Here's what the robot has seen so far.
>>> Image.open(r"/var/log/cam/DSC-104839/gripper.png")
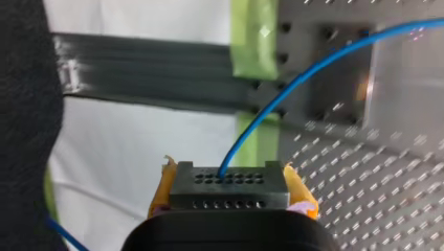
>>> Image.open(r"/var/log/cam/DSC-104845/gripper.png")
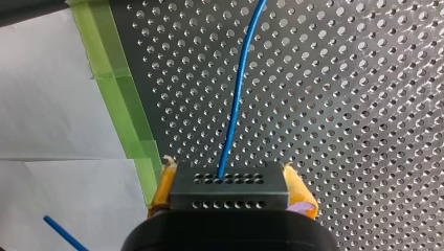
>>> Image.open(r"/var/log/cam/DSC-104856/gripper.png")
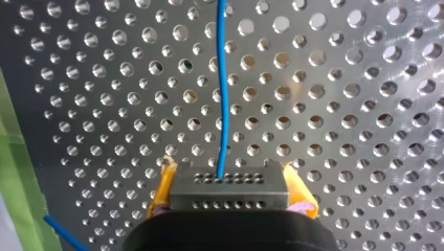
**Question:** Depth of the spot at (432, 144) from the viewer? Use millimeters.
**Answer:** 195

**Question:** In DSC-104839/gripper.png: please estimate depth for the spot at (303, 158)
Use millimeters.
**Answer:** 346

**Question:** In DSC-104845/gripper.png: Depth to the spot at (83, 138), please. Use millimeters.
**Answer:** 458

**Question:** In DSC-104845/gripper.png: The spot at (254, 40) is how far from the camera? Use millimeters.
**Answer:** 361

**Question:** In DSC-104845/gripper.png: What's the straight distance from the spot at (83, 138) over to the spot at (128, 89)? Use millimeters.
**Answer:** 112

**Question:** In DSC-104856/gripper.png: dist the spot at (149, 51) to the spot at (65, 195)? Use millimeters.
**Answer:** 149

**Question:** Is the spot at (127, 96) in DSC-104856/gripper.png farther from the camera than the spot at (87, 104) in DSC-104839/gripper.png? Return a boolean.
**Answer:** False

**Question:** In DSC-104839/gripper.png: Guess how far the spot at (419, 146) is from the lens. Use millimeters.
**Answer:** 293

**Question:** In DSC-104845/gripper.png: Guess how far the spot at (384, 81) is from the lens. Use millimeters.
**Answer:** 358

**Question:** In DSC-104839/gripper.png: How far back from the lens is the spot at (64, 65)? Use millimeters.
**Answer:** 477

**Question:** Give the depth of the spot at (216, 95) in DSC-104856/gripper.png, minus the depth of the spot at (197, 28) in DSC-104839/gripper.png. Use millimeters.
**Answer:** -149

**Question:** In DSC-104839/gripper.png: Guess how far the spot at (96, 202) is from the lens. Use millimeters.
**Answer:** 543

